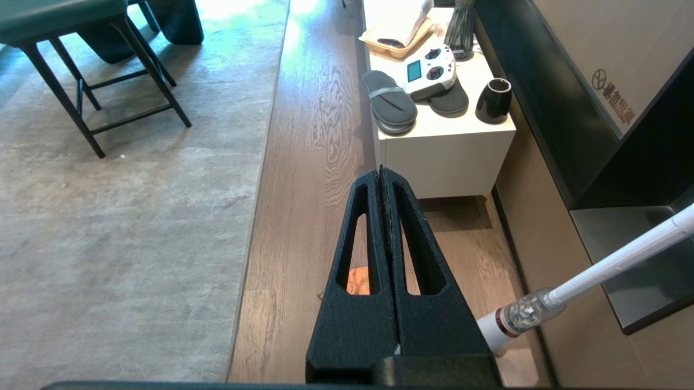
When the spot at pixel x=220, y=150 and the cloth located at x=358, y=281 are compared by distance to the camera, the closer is the cloth located at x=358, y=281.
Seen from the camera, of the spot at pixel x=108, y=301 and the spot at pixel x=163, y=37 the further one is the spot at pixel x=163, y=37.
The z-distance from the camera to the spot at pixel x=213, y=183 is 1.46 m.
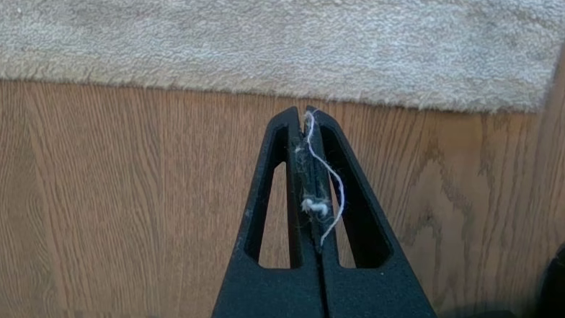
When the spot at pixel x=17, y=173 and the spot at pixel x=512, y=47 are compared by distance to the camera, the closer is the spot at pixel x=512, y=47.
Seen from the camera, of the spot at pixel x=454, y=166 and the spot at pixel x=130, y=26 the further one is the spot at pixel x=454, y=166.
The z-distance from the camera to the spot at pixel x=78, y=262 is 0.52 m.
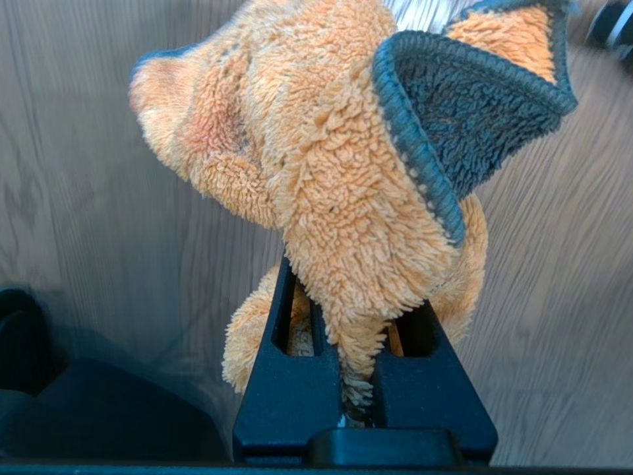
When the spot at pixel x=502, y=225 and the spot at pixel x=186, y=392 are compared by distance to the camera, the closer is the spot at pixel x=502, y=225.
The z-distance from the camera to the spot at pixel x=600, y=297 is 0.47 m.
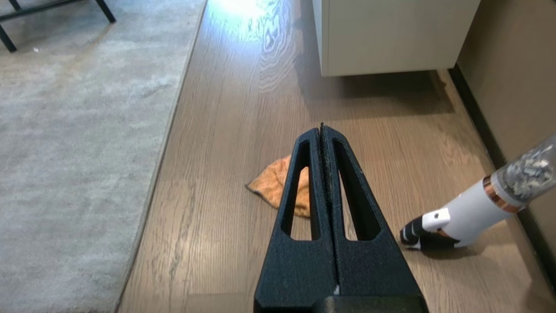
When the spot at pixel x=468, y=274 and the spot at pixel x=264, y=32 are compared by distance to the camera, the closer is the spot at pixel x=468, y=274.
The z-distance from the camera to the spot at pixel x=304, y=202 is 0.76 m.
